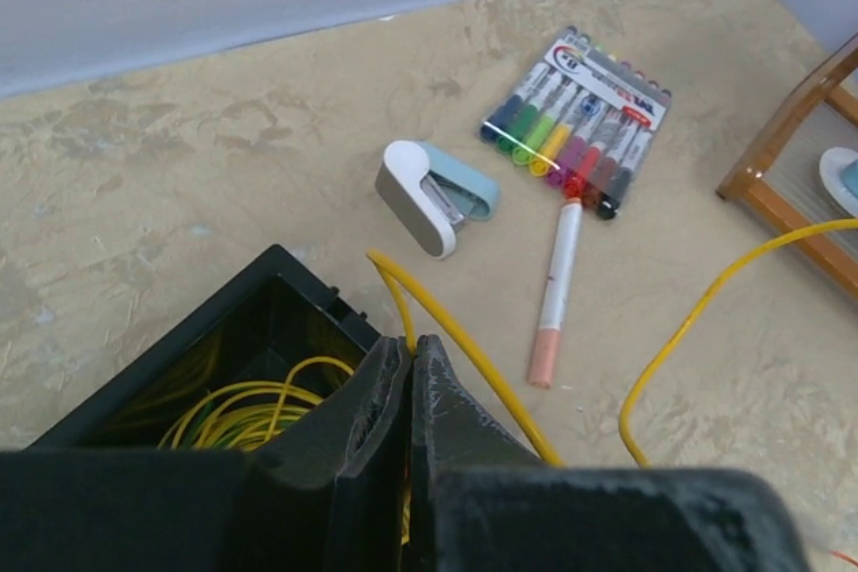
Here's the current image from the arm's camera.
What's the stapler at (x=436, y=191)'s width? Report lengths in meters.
0.058
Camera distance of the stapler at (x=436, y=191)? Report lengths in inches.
12.6
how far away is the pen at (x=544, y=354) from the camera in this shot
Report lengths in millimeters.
306
